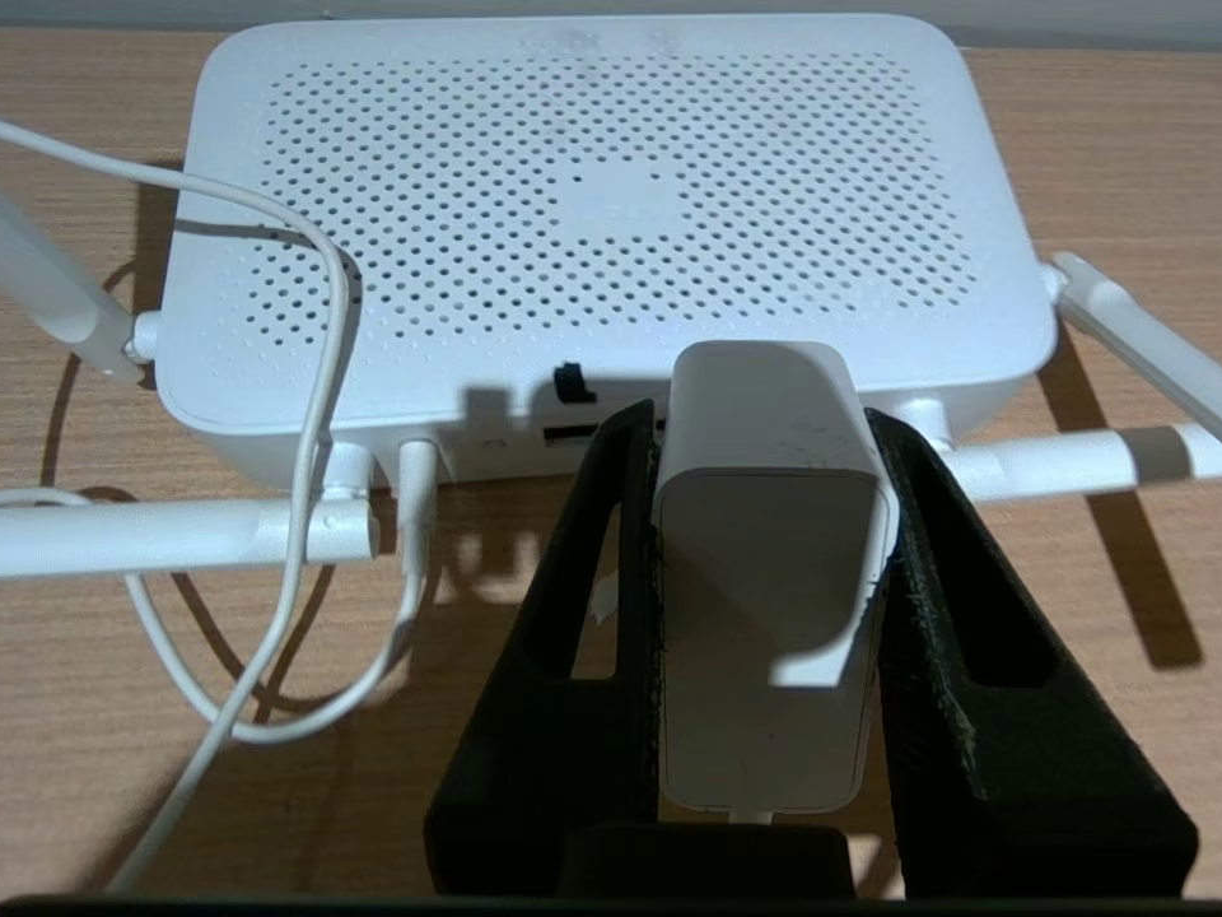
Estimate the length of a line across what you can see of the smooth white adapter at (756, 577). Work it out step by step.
True size ≈ 2.5 cm
Opposite edges: (660, 577), (880, 577)
Size in the image = 880 - 660 = 220 px
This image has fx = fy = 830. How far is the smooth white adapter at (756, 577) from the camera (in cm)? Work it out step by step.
Depth = focal length * true size / size in the image = 830 * 2.5 / 220 = 9.4 cm
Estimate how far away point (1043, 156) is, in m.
0.250
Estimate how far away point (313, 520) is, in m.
0.160
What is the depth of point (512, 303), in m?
0.164
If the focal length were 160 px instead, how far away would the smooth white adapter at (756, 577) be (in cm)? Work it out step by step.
Depth = focal length * true size / size in the image = 160 * 2.5 / 220 = 1.8 cm
